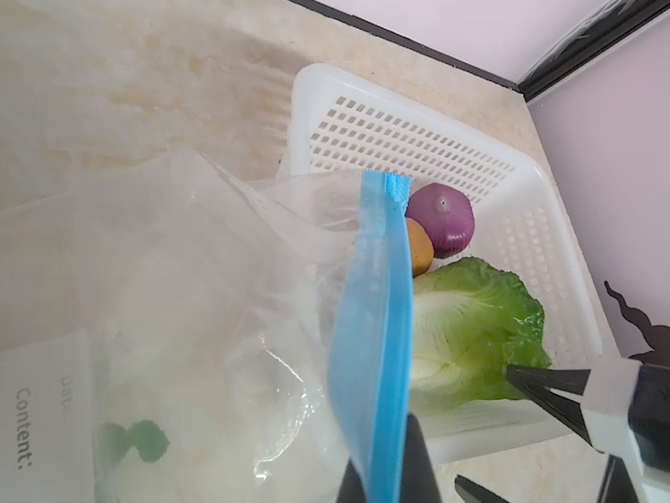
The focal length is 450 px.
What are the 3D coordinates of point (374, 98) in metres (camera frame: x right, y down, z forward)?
(0.035, -0.124, 0.375)

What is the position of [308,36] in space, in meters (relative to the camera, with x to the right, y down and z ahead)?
(-0.029, -0.232, 0.499)

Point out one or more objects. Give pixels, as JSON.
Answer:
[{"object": "clear zip-top bag", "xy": [191, 258]}, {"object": "light blue zipper", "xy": [377, 336]}]

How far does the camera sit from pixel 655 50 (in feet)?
2.20

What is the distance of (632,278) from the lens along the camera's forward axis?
0.73 m

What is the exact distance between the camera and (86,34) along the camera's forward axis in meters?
0.35

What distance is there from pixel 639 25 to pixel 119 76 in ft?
2.59

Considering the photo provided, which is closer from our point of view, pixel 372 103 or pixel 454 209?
pixel 372 103

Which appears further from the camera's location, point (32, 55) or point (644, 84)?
point (644, 84)

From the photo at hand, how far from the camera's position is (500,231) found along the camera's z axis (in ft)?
1.79

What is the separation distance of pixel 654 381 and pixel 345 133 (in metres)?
0.29

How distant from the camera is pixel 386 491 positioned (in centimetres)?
7.5

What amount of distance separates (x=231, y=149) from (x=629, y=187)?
2.223ft

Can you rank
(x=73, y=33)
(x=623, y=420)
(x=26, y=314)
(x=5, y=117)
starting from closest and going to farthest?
(x=623, y=420) → (x=26, y=314) → (x=5, y=117) → (x=73, y=33)

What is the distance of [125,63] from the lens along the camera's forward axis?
1.197ft

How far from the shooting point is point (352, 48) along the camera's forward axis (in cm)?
54.0

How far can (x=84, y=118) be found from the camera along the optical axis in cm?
33.5
